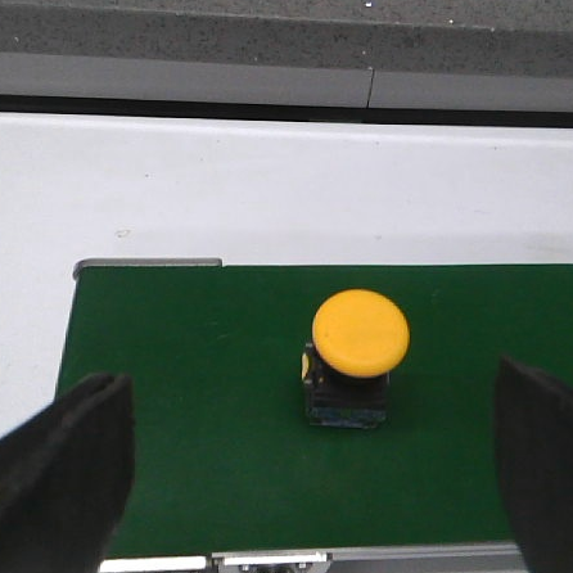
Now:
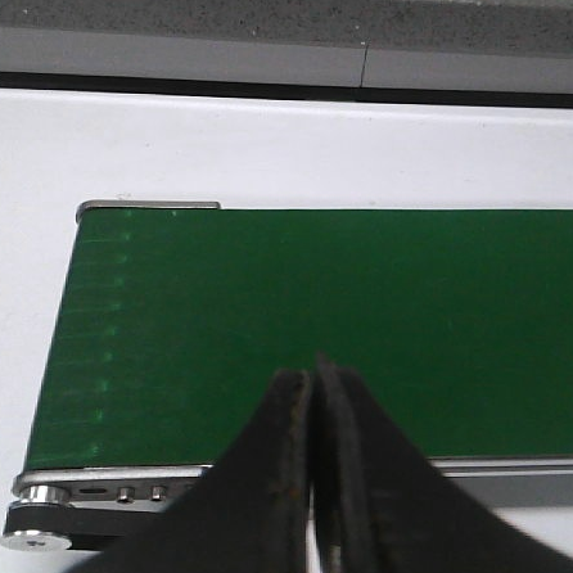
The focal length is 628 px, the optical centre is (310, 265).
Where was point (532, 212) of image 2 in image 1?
[545, 266]
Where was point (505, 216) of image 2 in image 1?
[517, 271]
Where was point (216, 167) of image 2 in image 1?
[218, 199]
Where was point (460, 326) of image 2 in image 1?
[469, 399]
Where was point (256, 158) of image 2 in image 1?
[259, 189]
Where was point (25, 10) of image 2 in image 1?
[15, 38]
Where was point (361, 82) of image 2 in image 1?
[368, 103]
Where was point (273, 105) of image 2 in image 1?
[276, 129]
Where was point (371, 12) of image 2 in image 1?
[379, 38]
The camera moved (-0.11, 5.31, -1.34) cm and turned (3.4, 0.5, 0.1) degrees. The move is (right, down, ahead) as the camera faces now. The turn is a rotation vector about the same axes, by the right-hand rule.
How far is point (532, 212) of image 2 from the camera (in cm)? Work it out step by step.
Same point in image 1: (545, 266)
Lens distortion: small
Without the rotation = (545, 266) rotated by (-3.4, -0.5, -0.1) degrees = (539, 303)
Disparity in y = 303 - 212 = 91 px
Pixels from centre = 303 - 265 = 38 px
Depth = (focal length · move down - pixels from centre · move ahead) / disparity = (628 · 5.31 - 38 · (-1.34)) / 91 = (3334.68 - (-50.92)) / 91 = 3385.6 / 91 = 37.2 cm
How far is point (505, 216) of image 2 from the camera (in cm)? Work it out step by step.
Same point in image 1: (517, 271)
Lens distortion: small
Without the rotation = (517, 271) rotated by (-3.4, -0.5, -0.1) degrees = (511, 308)
Disparity in y = 308 - 216 = 92 px
Pixels from centre = 308 - 265 = 43 px
Depth = (focal length · move down - pixels from centre · move ahead) / disparity = (628 · 5.31 - 43 · (-1.34)) / 92 = (3334.68 - (-57.62)) / 92 = 3392.3 / 92 = 36.9 cm
